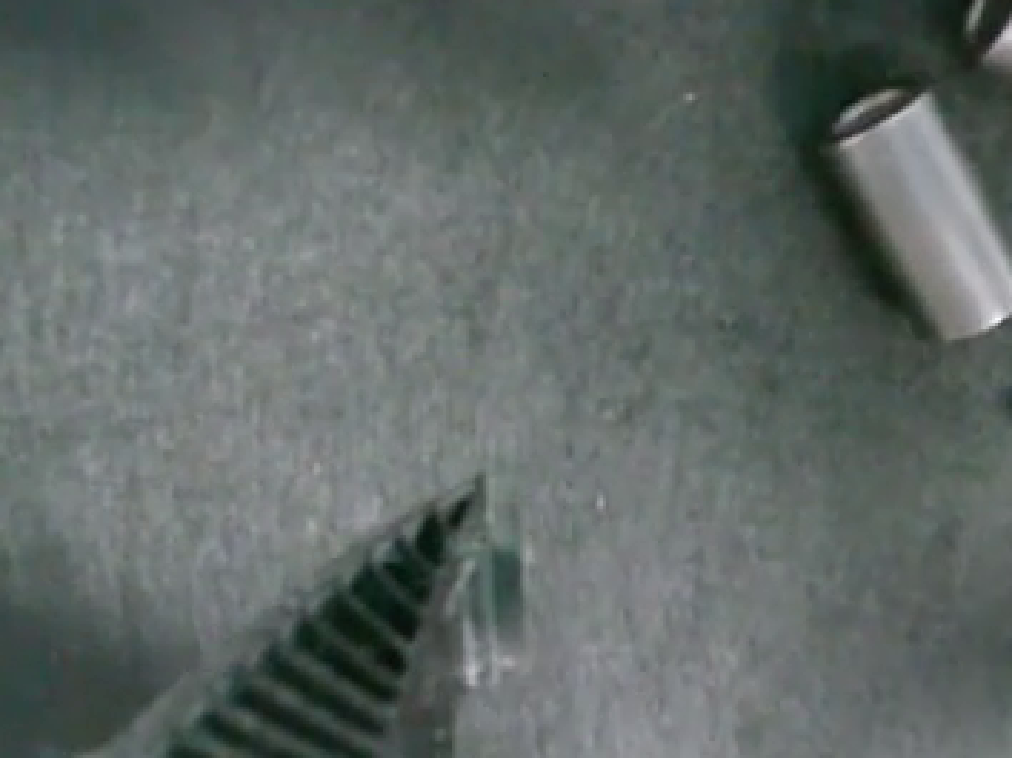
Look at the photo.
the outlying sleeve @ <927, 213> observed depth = 17.5 cm
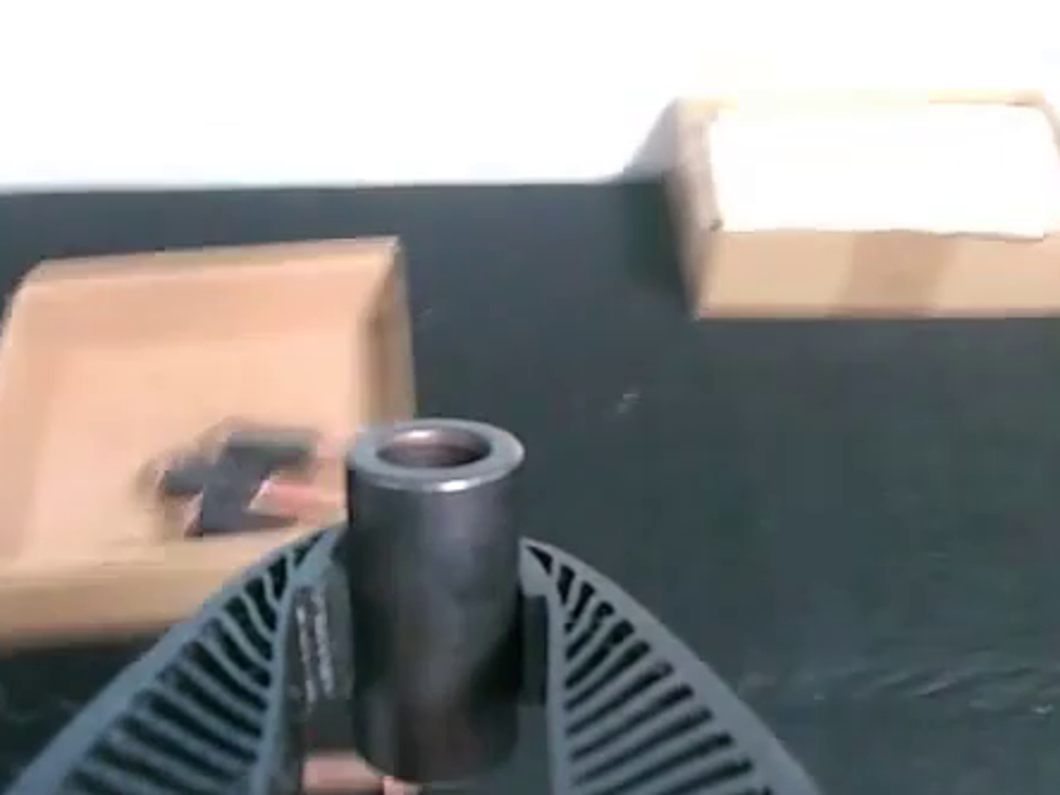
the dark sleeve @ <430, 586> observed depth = 11.7 cm
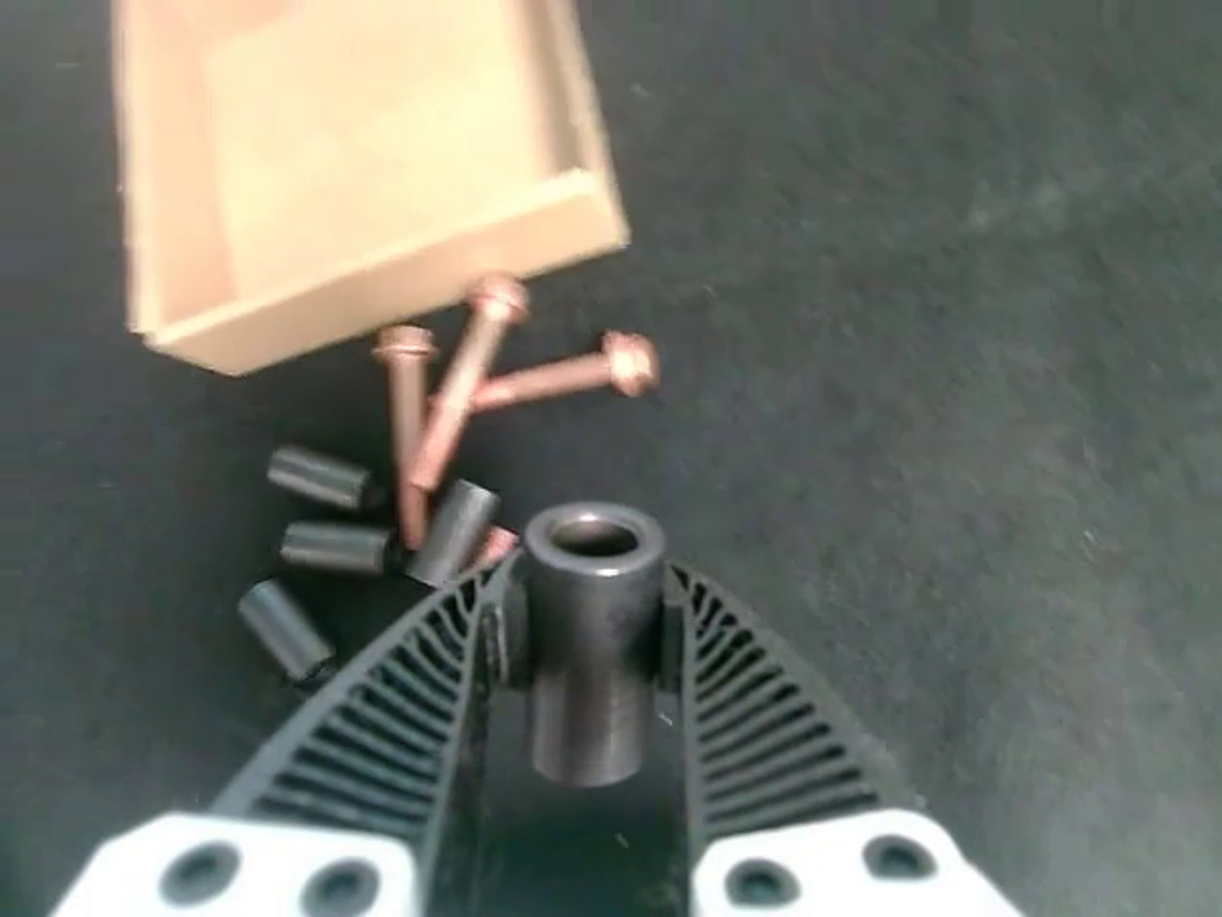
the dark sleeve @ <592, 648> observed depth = 12.5 cm
